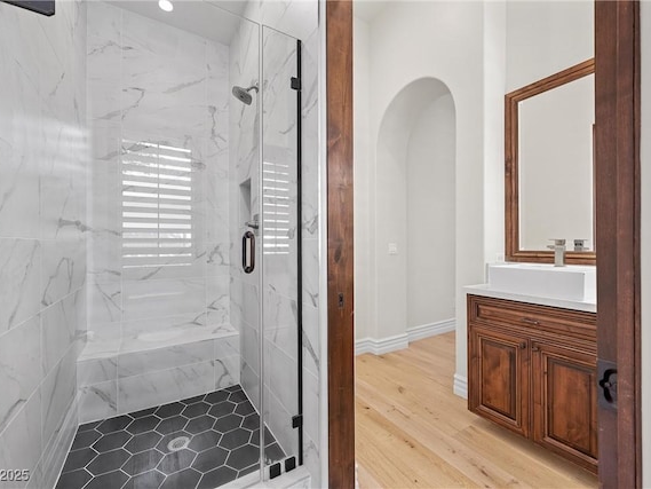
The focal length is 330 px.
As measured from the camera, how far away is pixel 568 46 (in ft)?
6.97

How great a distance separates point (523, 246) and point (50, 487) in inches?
114

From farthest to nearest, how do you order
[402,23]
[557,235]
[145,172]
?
[402,23]
[557,235]
[145,172]

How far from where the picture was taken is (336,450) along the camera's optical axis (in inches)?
52.1

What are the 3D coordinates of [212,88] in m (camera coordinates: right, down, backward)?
(-0.64, -0.88, -1.88)

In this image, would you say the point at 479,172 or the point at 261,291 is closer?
the point at 261,291

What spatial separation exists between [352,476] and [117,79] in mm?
2292

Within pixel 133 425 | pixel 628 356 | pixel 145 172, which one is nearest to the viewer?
pixel 628 356

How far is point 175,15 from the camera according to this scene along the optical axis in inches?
75.0

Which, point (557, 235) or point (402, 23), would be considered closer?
point (557, 235)

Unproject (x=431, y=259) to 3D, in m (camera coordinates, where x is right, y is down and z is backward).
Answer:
(1.30, 0.18, -4.00)

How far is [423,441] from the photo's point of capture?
1853 millimetres

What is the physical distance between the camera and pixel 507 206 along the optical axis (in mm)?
2426

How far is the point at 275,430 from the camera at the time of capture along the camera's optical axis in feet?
5.09

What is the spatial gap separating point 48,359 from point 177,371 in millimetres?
570

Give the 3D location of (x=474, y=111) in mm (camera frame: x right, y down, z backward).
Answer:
(1090, -971, -2401)

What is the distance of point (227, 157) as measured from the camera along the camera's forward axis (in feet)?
6.31

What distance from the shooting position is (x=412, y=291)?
12.5 ft

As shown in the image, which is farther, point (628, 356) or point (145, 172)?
point (145, 172)

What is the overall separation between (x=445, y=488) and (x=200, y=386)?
50.8 inches

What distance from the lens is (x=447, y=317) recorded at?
13.6 ft

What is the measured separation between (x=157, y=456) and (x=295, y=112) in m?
1.64

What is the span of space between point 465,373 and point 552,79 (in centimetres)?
213
